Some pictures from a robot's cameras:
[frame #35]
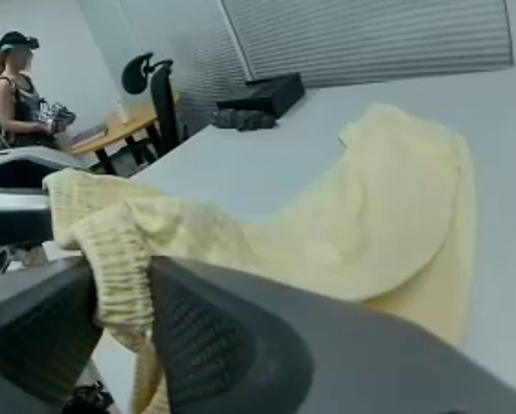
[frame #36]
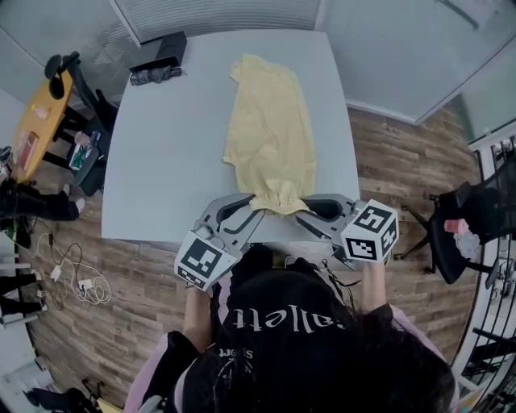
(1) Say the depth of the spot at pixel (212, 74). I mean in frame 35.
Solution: 4.9 feet
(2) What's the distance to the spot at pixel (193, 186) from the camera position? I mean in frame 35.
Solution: 2.3 feet
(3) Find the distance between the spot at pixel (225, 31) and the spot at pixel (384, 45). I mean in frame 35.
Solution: 2.5 feet
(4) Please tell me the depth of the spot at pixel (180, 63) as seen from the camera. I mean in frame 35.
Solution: 5.3 feet
